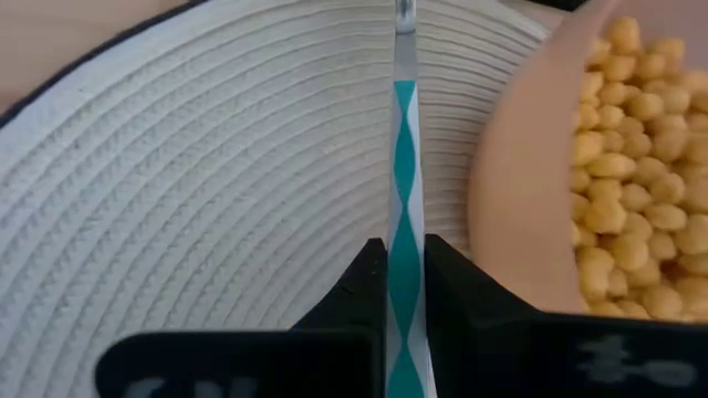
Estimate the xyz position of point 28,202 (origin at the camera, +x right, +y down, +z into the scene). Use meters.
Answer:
(-0.095, 0.001, 0.105)

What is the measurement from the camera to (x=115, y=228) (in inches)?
4.48

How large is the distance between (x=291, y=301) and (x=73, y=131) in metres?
0.091

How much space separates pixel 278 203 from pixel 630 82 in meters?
0.167

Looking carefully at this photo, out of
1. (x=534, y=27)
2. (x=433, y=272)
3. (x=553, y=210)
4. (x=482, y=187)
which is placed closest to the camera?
(x=433, y=272)

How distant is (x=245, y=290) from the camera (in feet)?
0.418

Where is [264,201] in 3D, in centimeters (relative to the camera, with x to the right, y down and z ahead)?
(-3.2, 0.1, 13.4)

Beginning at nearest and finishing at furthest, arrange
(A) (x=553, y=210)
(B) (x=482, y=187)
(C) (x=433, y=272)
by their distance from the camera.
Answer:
(C) (x=433, y=272), (A) (x=553, y=210), (B) (x=482, y=187)

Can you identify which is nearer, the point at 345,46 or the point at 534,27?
the point at 345,46

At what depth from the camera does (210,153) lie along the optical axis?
0.420ft

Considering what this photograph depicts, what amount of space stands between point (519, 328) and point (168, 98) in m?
0.128

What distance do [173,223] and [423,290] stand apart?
8.7 centimetres

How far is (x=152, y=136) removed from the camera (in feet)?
0.395

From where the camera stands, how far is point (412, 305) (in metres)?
0.088

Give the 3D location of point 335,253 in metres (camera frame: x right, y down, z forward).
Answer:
(-0.006, 0.021, 0.143)

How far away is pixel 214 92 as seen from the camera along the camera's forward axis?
13.1 cm

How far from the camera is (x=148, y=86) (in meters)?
0.123

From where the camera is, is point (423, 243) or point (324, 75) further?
point (324, 75)

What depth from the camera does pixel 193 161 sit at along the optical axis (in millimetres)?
125

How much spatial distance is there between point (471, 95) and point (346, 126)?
7.4cm

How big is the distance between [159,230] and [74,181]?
0.028 meters

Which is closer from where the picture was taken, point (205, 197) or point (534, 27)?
point (205, 197)

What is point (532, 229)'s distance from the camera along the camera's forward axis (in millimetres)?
118
